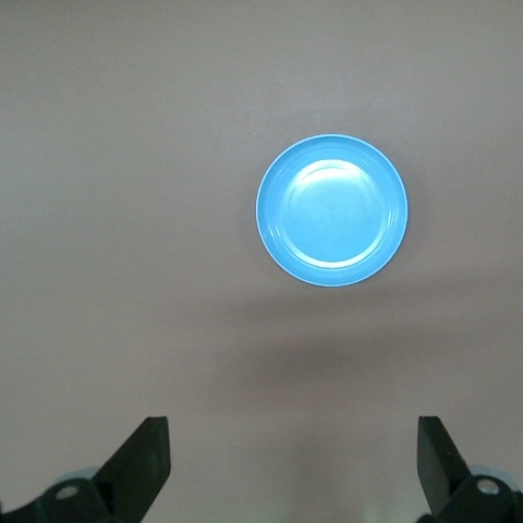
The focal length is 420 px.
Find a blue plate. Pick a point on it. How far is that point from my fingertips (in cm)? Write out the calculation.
Where the fingertips would meet: at (295, 426), depth: about 16.4 cm
Blue plate: at (331, 211), depth: about 56.9 cm
Forward = object depth - fingertip depth = 56.9 - 16.4 = 40.5 cm
Right of the fingertips: about 2.4 cm
Down from the fingertips: about -13.5 cm
Straight-line distance = sqrt(forward^2 + right^2 + down^2) = sqrt(40.5^2 + 2.4^2 + (-13.5)^2) = 42.8 cm
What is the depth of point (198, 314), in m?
0.602
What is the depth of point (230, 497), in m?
0.652
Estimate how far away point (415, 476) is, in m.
0.638
